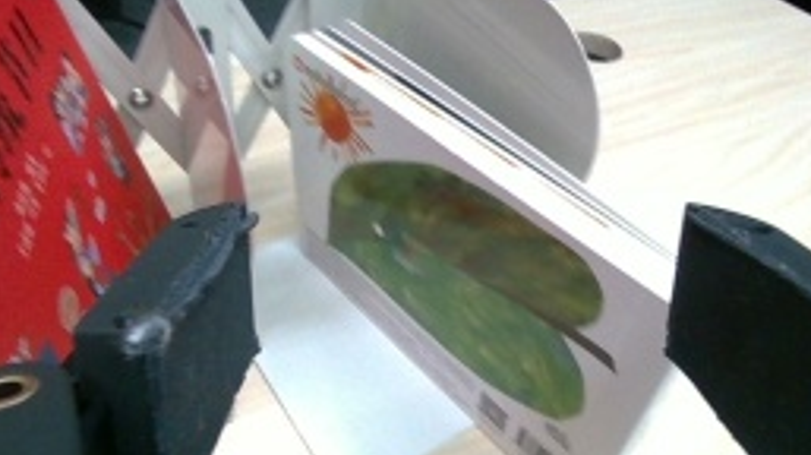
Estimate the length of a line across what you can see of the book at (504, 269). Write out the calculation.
Real size ≈ 17.5 cm
Edge pixels: (289, 54), (641, 407)
Size in pixels = √((641 - 289)² + (407 - 54)²) = 499 px
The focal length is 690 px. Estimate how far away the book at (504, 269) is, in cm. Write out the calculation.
Distance = focal length × real size / size in pixels = 690 × 17.5 / 499 = 24.2 cm
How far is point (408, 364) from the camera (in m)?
0.31
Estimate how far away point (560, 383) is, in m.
0.23
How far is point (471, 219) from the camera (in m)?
0.23
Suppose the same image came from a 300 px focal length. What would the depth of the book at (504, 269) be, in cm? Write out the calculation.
Distance = focal length × real size / size in pixels = 300 × 17.5 / 499 = 10.5 cm
